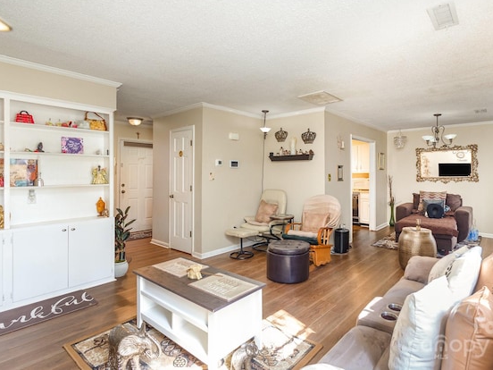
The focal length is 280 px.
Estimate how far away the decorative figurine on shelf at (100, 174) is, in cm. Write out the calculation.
Endpoints: (99, 165), (99, 184)
Real size ≈ 23.9 cm
Apparent size = 184 − 165 = 19 px
Distance = focal length × real size / apparent size = 280 × 23.9 / 19 = 352.2 cm
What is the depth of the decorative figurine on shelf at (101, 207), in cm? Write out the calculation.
Endpoints: (100, 196), (101, 216)
Real size ≈ 24.4 cm
Apparent size = √((101 − 100)² + (216 − 196)²) = 20 px
Distance = focal length × real size / apparent size = 280 × 24.4 / 20 = 341.6 cm
